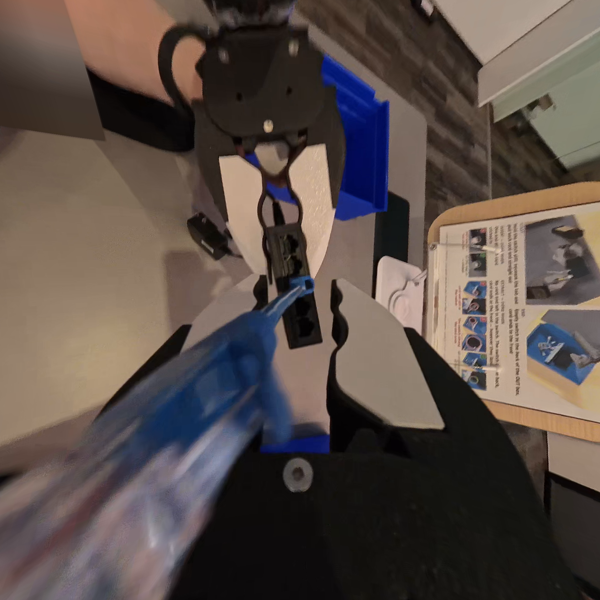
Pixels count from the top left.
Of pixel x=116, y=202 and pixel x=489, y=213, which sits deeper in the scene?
Farther: pixel x=489, y=213
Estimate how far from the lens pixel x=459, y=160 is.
Roughly 90.0 inches.
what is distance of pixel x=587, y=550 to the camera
Its depth is about 25.7 inches.
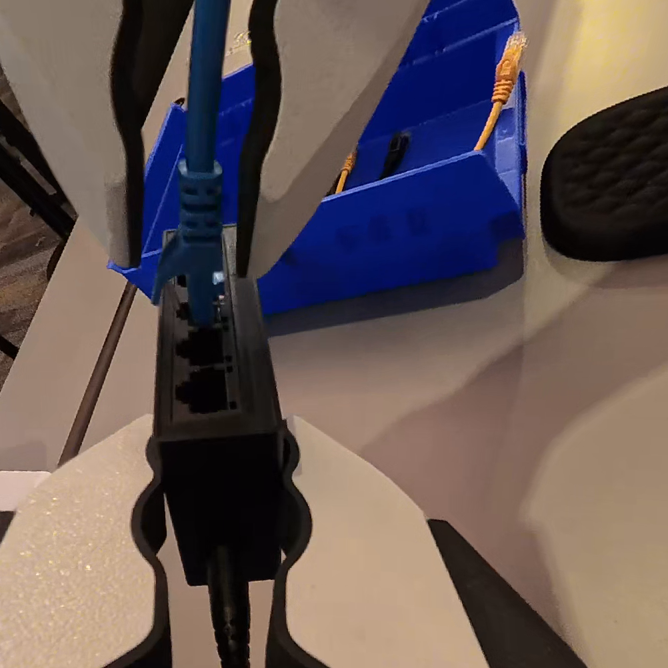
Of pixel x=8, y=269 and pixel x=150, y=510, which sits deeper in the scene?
Farther: pixel x=8, y=269
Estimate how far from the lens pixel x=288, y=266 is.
Roughly 16.7 inches.
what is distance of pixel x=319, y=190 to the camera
Its depth is about 4.4 inches.
